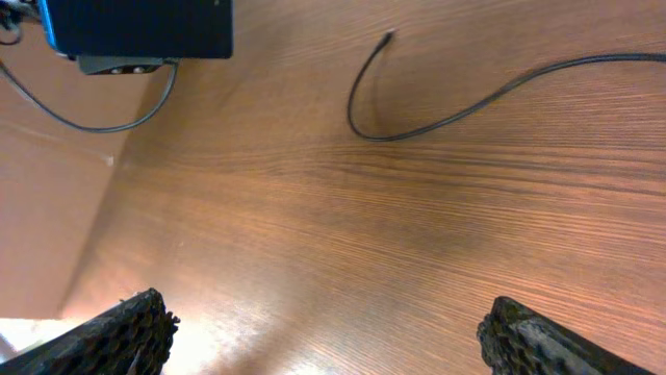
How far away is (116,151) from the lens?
87.5 cm

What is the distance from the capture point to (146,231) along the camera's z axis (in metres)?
0.633

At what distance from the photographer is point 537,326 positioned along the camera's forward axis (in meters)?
0.073

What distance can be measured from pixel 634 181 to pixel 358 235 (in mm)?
207

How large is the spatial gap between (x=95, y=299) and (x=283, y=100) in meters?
0.588

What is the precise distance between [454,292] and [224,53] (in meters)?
0.287

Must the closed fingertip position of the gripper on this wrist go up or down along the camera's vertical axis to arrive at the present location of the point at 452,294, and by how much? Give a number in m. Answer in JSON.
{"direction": "down", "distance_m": 0.047}

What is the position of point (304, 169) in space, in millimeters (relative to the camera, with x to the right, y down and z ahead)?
(-31, -21, 407)

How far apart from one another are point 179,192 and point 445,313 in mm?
500

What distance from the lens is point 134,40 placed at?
247 millimetres

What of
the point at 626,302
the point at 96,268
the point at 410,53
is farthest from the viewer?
the point at 96,268

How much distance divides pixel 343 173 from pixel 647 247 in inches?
9.62

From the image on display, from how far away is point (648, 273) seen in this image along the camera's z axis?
0.191 metres

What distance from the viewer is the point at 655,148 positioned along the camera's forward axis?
0.207 m

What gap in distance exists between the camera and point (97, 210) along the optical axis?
848 mm

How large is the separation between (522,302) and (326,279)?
0.173 meters

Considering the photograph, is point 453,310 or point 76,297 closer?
point 453,310

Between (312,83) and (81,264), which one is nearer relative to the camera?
(312,83)

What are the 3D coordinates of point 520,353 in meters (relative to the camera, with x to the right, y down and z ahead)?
(0.045, 0.039, 0.079)

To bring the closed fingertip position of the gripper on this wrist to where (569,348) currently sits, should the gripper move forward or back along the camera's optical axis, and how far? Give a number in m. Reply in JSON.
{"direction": "back", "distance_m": 0.032}

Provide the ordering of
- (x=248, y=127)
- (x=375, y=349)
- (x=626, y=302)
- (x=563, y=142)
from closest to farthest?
(x=626, y=302)
(x=563, y=142)
(x=375, y=349)
(x=248, y=127)

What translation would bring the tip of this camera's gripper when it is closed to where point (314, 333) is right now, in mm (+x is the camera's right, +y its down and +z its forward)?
(-14, 106, 228)

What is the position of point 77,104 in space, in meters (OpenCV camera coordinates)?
(-0.607, -0.196, 0.804)

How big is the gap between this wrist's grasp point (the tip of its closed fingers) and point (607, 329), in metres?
0.196

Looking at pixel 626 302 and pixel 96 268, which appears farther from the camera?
pixel 96 268

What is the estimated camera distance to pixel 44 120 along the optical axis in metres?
0.757

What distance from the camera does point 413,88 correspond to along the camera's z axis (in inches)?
13.39
